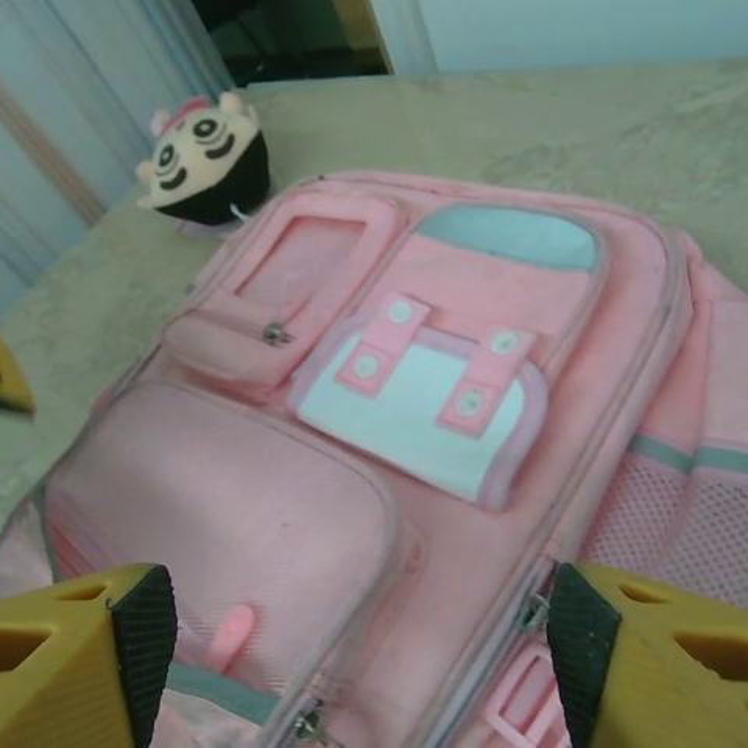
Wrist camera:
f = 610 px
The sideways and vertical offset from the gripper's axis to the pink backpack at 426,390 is 27 mm right and 57 mm down.
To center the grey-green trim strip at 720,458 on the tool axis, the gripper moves 131 mm right and 54 mm down.
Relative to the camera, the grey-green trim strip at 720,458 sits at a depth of 224 mm.
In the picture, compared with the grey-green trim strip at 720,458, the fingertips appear lower.
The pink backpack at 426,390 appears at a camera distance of 280 mm.
